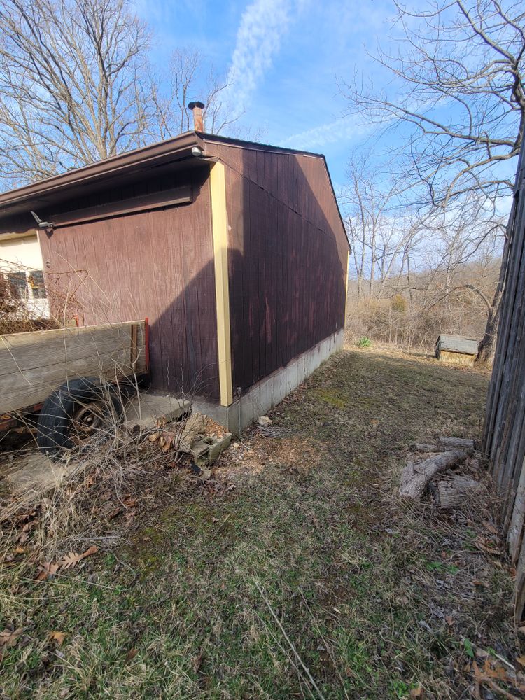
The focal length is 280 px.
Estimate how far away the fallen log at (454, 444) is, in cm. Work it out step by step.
Endpoints: (438, 441), (474, 444)
Real size ≈ 41.2 cm
Apparent size = √((474 - 438)² + (444 - 441)²) = 36 px
Distance = focal length · real size / apparent size = 280 · 41.2 / 36 = 320.4 cm
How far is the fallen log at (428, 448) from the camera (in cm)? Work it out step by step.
Endpoints: (410, 447), (442, 449)
Real size ≈ 39.2 cm
Apparent size = √((442 - 410)² + (449 - 447)²) = 32 px
Distance = focal length · real size / apparent size = 280 · 39.2 / 32 = 343.0 cm
